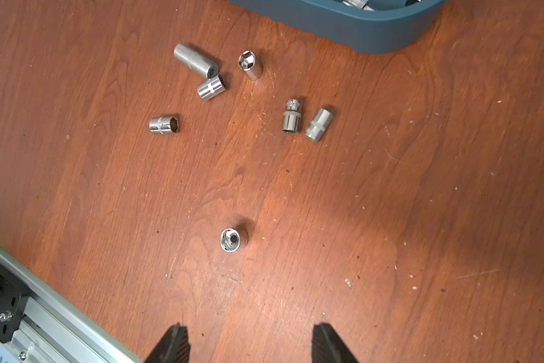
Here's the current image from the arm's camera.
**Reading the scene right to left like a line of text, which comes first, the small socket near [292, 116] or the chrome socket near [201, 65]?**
The small socket

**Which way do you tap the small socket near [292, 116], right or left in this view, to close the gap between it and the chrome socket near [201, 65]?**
Left

